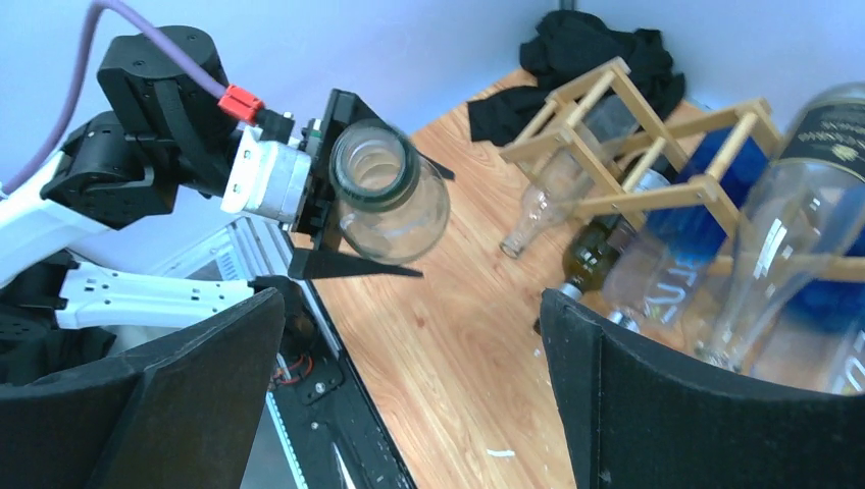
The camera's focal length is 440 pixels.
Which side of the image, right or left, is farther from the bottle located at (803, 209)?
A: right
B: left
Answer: B
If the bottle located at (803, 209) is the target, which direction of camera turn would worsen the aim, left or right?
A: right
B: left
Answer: B
